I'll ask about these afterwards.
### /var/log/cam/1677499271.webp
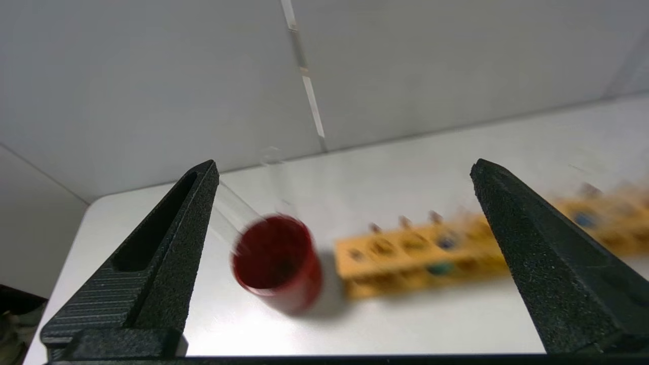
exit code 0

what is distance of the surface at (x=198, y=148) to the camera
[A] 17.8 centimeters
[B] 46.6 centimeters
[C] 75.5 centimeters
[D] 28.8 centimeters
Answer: [B]
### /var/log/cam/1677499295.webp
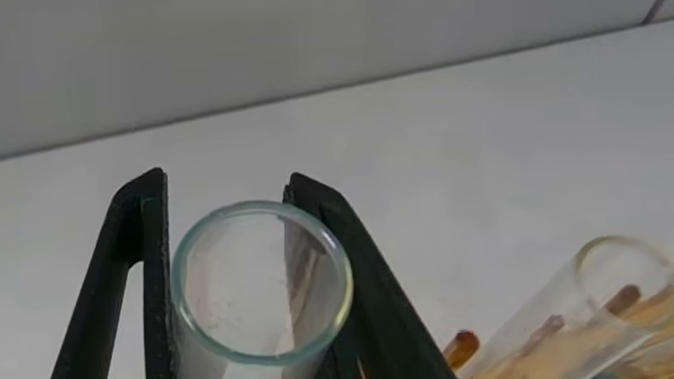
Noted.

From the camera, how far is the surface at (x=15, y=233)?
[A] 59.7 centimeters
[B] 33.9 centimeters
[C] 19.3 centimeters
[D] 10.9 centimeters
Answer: [B]
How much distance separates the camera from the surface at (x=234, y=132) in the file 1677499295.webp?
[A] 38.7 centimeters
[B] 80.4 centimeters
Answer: [A]
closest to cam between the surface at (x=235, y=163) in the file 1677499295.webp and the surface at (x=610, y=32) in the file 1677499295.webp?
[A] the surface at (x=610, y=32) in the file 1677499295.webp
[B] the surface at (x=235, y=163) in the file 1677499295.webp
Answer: [B]
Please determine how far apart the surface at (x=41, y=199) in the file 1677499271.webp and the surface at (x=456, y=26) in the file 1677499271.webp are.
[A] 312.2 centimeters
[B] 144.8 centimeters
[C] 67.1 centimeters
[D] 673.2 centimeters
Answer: [C]
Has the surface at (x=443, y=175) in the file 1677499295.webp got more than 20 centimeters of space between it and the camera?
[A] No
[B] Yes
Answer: [B]
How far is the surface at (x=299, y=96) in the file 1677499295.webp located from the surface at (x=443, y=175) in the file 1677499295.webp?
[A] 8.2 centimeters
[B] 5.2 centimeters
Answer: [A]
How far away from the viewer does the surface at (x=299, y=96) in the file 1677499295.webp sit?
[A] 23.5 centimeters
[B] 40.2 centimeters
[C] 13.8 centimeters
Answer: [B]
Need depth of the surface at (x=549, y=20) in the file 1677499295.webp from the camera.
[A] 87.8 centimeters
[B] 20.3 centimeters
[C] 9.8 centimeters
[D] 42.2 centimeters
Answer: [D]
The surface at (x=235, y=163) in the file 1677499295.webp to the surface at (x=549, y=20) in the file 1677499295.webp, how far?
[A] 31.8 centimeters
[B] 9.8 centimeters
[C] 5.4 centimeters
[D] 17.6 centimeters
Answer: [D]
